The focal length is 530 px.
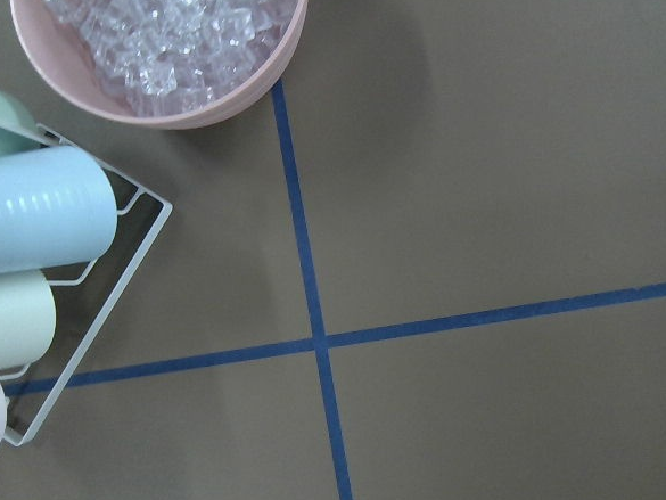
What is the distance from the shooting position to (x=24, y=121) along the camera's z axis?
34.4 cm

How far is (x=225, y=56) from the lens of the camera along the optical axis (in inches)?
14.60

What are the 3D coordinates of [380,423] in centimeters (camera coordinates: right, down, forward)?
(3.6, 13.1, 39.7)

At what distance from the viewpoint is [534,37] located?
0.406 metres

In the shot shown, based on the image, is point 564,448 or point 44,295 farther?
point 564,448

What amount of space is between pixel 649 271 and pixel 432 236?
0.519ft

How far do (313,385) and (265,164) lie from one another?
0.177 meters

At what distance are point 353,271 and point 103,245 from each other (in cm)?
17.8

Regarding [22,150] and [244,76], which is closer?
[22,150]

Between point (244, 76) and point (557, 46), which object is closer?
point (244, 76)

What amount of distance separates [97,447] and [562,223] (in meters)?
0.401

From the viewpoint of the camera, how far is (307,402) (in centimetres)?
40.4

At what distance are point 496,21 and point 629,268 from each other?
211mm

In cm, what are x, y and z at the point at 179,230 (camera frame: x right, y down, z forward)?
(-12.3, -1.5, 42.4)

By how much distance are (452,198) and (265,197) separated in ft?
0.474

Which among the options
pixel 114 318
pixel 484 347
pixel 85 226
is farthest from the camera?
pixel 114 318

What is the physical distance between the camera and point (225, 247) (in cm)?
41.9

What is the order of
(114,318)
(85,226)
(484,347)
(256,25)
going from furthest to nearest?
(114,318) → (484,347) → (256,25) → (85,226)

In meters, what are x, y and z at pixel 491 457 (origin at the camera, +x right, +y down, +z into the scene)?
(0.117, 0.153, 0.387)

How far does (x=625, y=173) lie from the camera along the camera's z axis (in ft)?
1.283

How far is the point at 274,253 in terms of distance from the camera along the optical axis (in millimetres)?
415

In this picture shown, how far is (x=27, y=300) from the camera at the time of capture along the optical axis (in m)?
0.320

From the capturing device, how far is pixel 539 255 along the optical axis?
0.394m
